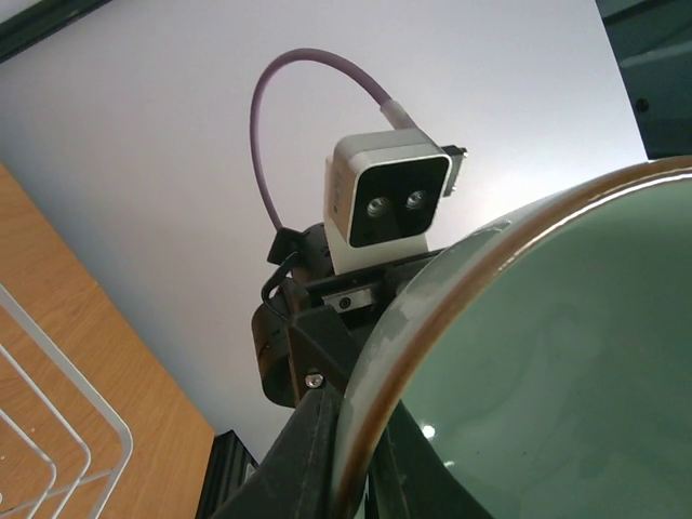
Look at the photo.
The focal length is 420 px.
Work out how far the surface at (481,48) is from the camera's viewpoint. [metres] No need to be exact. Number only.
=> 0.68
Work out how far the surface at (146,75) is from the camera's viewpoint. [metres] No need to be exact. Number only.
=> 0.65
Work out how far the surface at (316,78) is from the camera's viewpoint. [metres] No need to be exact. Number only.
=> 0.69
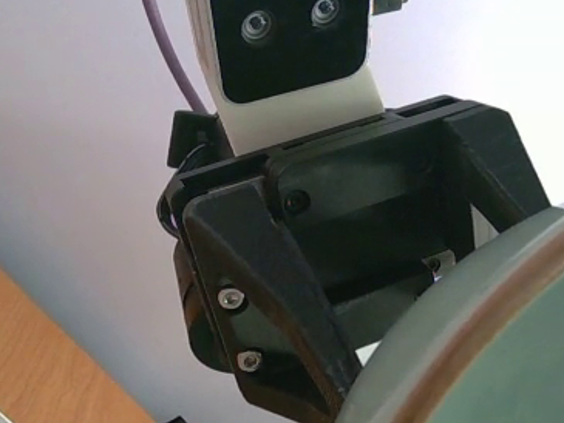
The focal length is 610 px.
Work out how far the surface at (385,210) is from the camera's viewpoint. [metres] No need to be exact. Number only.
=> 0.19
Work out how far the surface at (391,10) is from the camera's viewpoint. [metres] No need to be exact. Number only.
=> 0.17
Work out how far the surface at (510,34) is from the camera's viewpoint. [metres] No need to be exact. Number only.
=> 0.67
